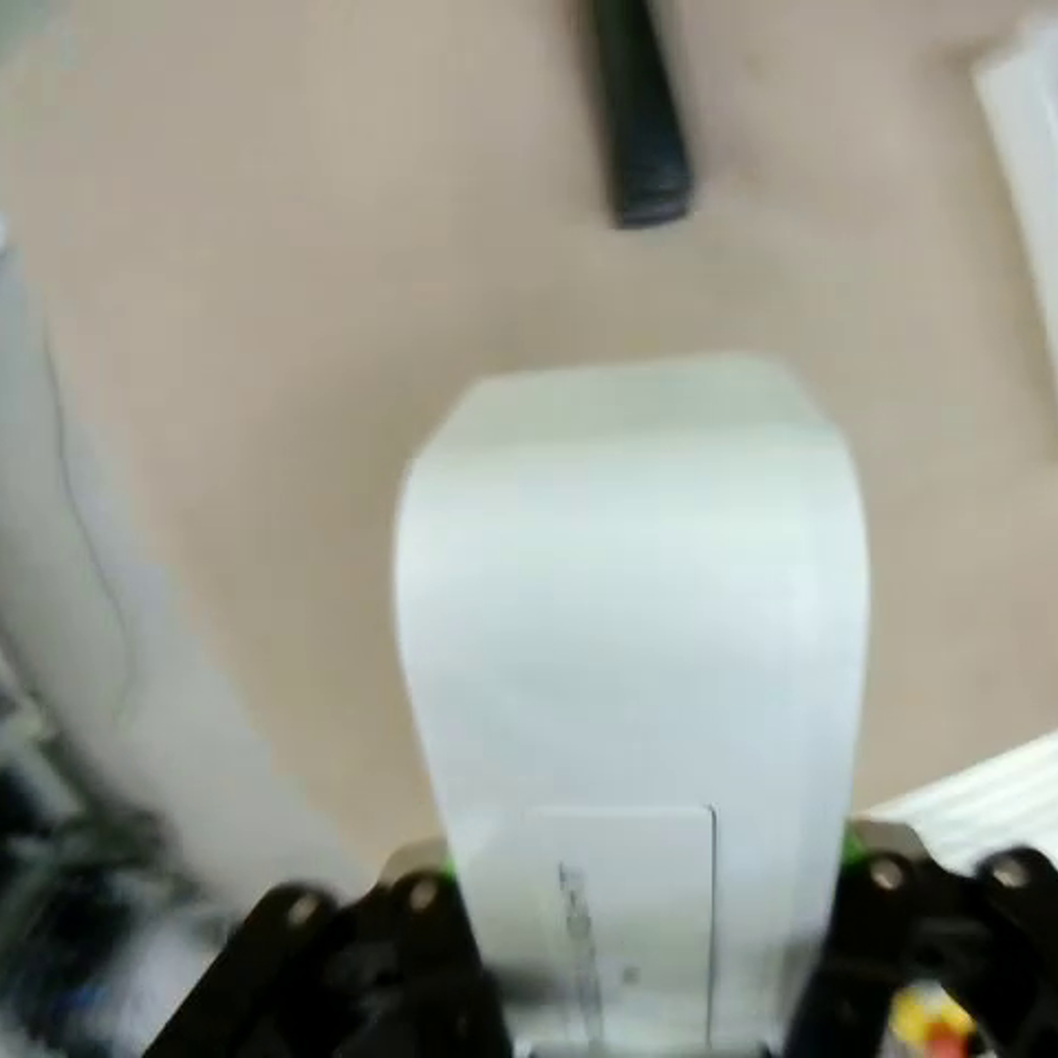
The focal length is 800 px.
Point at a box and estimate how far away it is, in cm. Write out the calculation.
Location: (633, 640)
Edge pixels: (415, 719), (862, 698)
Size in pixels = sqrt((862 - 415)^2 + (719 - 698)^2) = 447 px
Real size: about 5.0 cm
Depth = focal length * real size / size in pixels = 800 * 5.0 / 447 = 8.9 cm
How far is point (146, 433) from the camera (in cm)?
36.8
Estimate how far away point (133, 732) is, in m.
1.55
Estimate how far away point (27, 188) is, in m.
0.32
